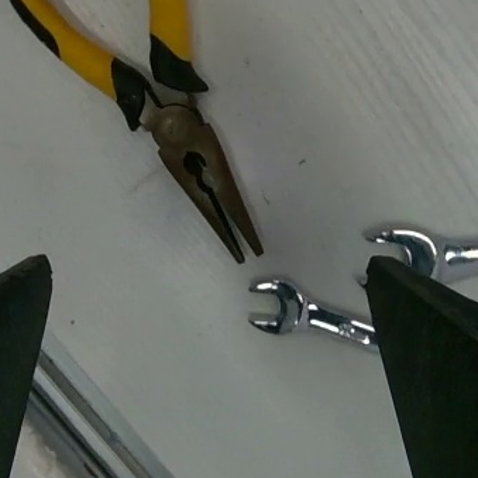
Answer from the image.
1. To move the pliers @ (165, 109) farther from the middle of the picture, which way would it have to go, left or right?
left
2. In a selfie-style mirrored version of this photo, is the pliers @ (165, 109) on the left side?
no
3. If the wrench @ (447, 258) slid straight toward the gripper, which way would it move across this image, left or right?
left
